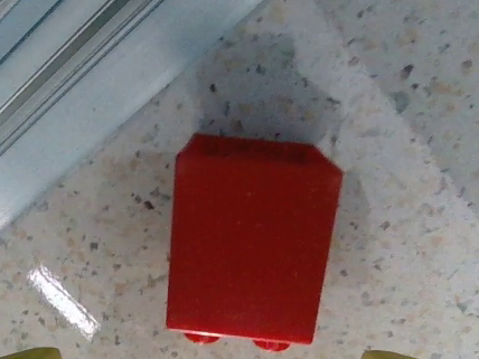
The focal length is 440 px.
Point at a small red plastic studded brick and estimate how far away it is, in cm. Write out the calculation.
Location: (254, 200)
Edges: (171, 236), (328, 250)
Size in pixels = √((328 - 171)² + (250 - 236)²) = 158 px
Real size ≈ 3.4 cm
Depth = focal length · real size / size in pixels = 440 · 3.4 / 158 = 9.5 cm
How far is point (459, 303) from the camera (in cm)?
12.1
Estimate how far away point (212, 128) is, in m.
0.113
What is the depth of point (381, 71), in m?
0.106
